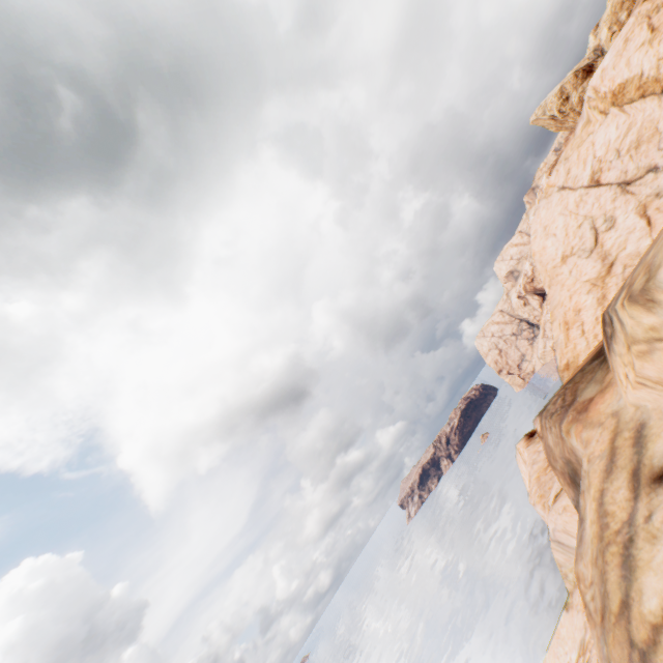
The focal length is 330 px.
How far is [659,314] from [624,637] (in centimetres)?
504

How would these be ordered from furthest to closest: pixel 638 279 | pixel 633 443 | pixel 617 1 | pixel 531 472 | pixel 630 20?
pixel 617 1 > pixel 531 472 > pixel 630 20 > pixel 633 443 > pixel 638 279

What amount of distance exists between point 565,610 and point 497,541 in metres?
75.4

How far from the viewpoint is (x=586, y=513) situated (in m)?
7.19

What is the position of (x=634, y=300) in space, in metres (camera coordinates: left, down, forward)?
(-4.70, -0.47, 5.14)

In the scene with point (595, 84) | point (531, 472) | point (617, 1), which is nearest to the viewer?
point (595, 84)

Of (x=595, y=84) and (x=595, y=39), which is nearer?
(x=595, y=84)

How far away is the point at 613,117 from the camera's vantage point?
1406cm

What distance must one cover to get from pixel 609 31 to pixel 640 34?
3376 inches

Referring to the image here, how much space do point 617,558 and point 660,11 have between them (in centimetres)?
1650

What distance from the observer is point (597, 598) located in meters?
6.12

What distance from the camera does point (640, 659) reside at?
15.8 ft

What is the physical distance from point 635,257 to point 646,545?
41.3 ft

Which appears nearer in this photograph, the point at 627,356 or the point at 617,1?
the point at 627,356

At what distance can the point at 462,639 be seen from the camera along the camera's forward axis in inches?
2424

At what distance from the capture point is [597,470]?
7.18 meters

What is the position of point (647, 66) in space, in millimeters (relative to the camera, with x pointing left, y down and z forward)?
(-11098, -9282, 11625)

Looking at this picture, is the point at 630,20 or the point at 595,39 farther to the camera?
the point at 595,39

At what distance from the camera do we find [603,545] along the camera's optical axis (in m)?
6.24

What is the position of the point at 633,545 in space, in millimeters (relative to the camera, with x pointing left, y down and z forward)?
(-5135, 3637, 5637)

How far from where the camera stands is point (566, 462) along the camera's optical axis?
933 cm

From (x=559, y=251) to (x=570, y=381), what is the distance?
10.1 m

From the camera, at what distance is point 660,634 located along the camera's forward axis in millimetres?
4680
